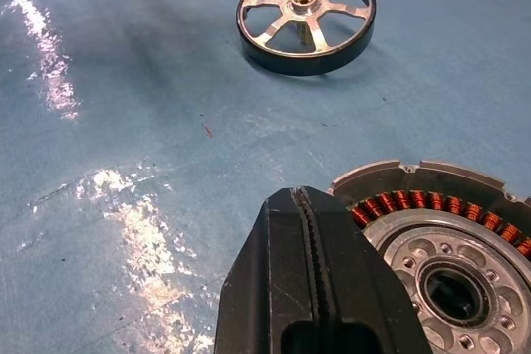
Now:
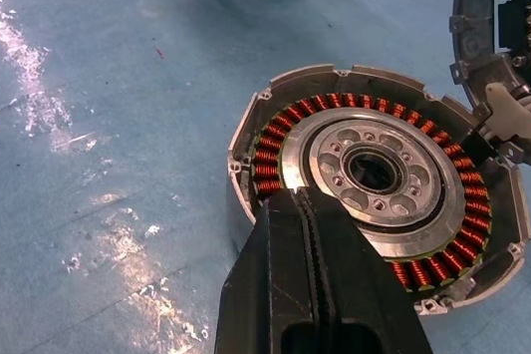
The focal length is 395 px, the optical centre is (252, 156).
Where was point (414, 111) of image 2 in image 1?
[493, 213]
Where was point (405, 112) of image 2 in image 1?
[482, 213]
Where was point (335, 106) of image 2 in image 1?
[403, 207]
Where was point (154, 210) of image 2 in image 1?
[203, 319]
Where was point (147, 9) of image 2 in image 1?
[196, 82]
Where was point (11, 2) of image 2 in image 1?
[64, 76]
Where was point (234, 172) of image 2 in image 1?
hidden
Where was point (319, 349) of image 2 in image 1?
on the gripper
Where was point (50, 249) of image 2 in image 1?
out of view
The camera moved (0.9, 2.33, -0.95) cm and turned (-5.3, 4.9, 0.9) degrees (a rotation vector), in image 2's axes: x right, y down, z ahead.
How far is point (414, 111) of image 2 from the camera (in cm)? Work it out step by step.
In image 1: (493, 213)
Lens distortion: small
Corrected for the turn = (493, 213) rotated by (5.3, -4.9, -0.9) degrees = (448, 171)
Disparity in y = 171 - 111 = 60 px
Pixels from centre = 171 - 156 = 15 px
Depth = (focal length * move down - pixels from centre * move ahead) / disparity = (395 * 2.33 - 15 * (-0.95)) / 60 = (920.35 - (-14.25)) / 60 = 934.6 / 60 = 15.6 cm
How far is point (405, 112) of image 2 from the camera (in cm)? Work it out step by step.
In image 1: (482, 213)
Lens distortion: small
Corrected for the turn = (482, 213) rotated by (5.3, -4.9, -0.9) degrees = (438, 171)
Disparity in y = 171 - 112 = 59 px
Pixels from centre = 171 - 156 = 15 px
Depth = (focal length * move down - pixels from centre * move ahead) / disparity = (395 * 2.33 - 15 * (-0.95)) / 59 = (920.35 - (-14.25)) / 59 = 934.6 / 59 = 15.8 cm
